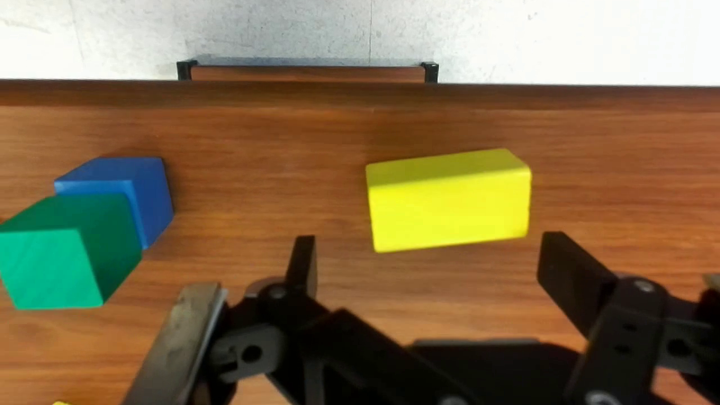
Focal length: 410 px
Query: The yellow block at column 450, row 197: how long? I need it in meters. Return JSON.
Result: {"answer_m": 0.061}
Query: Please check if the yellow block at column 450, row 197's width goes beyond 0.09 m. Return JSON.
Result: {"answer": false}
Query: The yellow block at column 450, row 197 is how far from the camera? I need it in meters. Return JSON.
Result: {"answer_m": 0.155}
